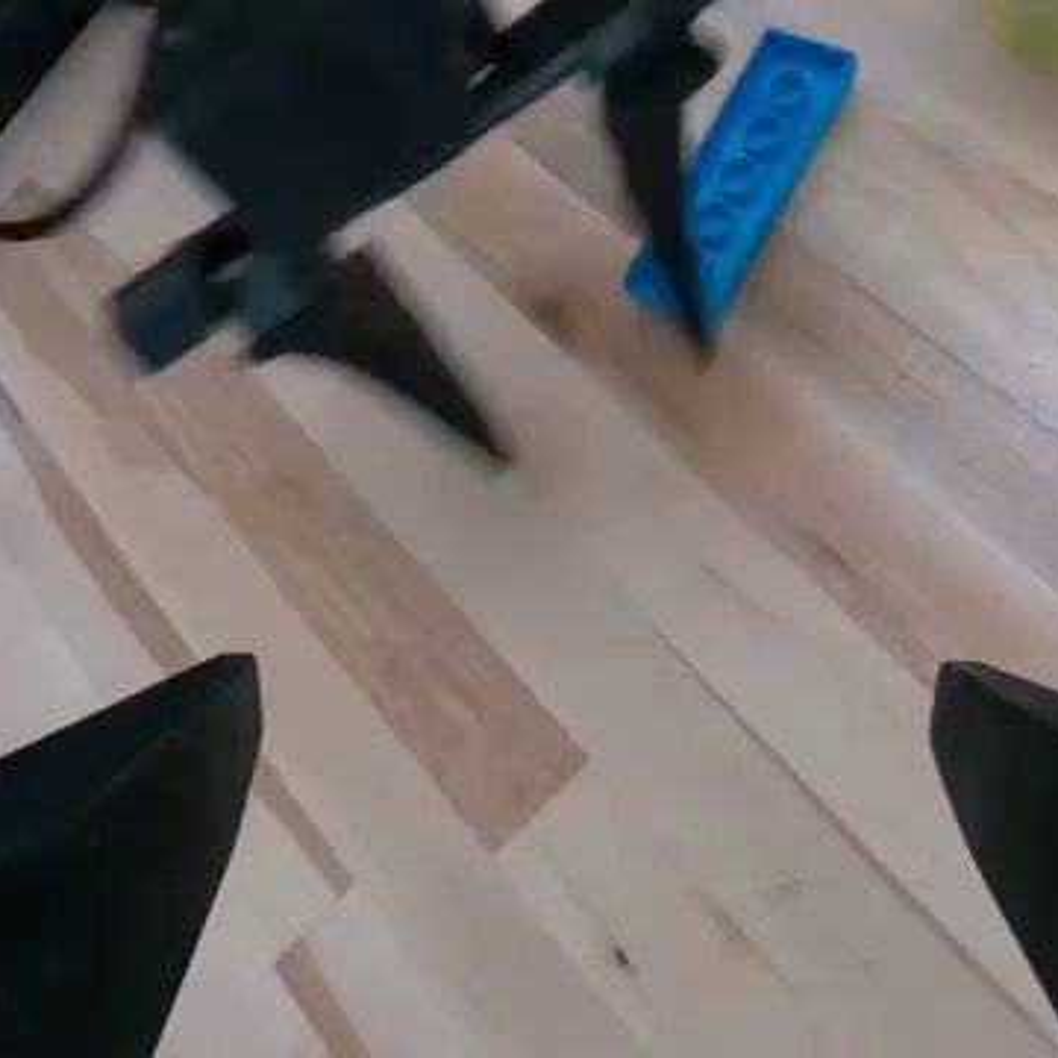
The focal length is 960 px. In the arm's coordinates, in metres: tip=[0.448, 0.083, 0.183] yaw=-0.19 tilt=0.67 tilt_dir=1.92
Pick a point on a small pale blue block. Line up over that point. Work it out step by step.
Small pale blue block: pixel (789, 92)
Spot straight below the gripper: (799, 720)
Offset right in the picture: about 0.011 m
Offset up in the picture: about 0.192 m
Picture right, in the arm's axes = (cos(yaw), sin(yaw)) = (cos(-0.19), sin(-0.19)) = (0.982, -0.189)
Picture up, in the arm's axes = (-sin(yaw), cos(yaw)) = (0.189, 0.982)
Move = offset right * picture right + offset up * picture up = 0.011 * (0.982, -0.189) + 0.192 * (0.189, 0.982) = (0.047, 0.186) m
New position = tip + move = (0.448, 0.083) + (0.047, 0.186) = (0.495, 0.269) m
Distance to move = sqrt(0.047^2 + 0.186^2) = 0.192 m
Lined up before moving (within 0.02 m)? 0.192 >= 0.02, so no
